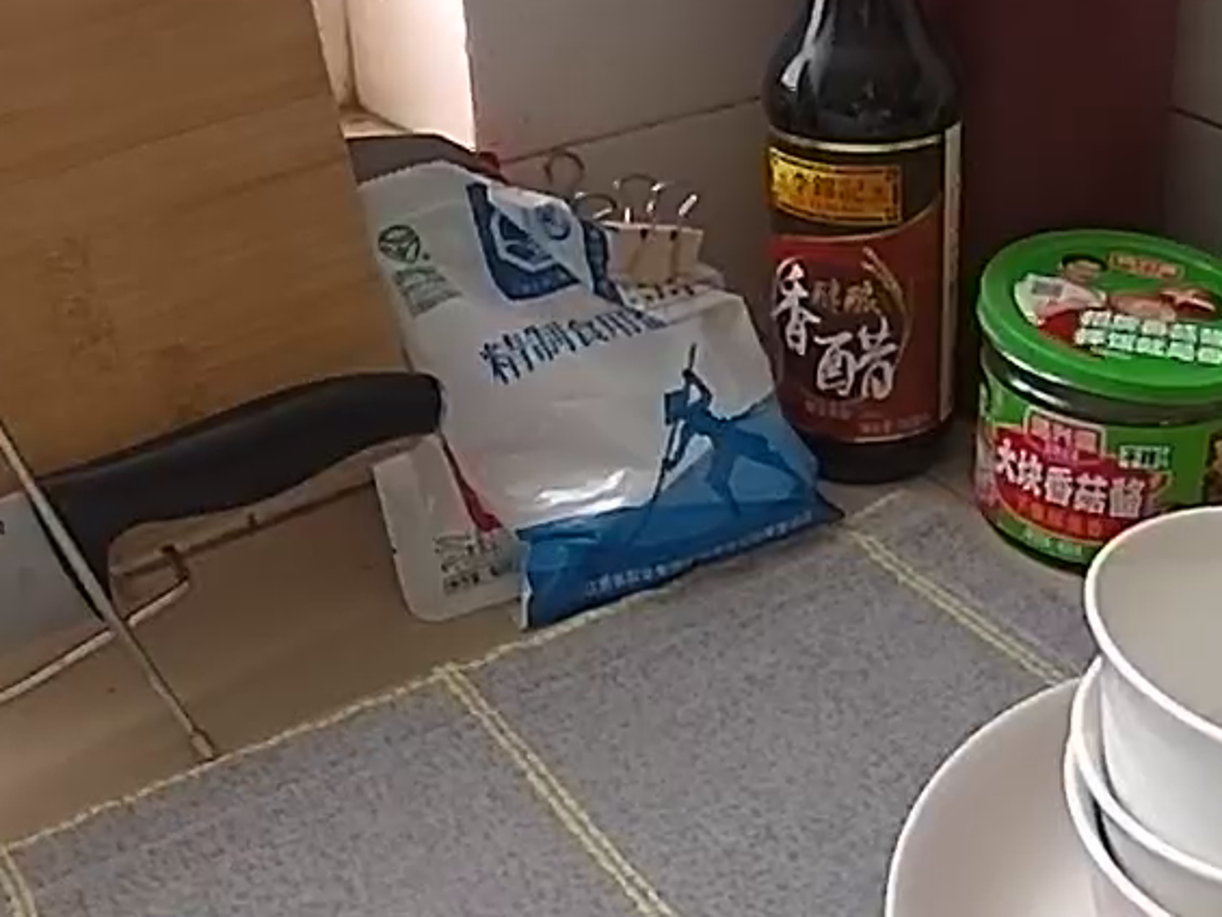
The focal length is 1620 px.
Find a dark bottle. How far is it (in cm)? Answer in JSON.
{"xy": [861, 141], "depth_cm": 51.0}
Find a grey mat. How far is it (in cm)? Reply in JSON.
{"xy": [418, 900], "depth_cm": 41.3}
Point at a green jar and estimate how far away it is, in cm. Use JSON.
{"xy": [1121, 401], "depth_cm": 49.0}
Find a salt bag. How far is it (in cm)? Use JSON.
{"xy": [591, 401], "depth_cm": 51.1}
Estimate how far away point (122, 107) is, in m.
0.44
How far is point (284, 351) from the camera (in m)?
0.48
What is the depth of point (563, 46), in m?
0.56
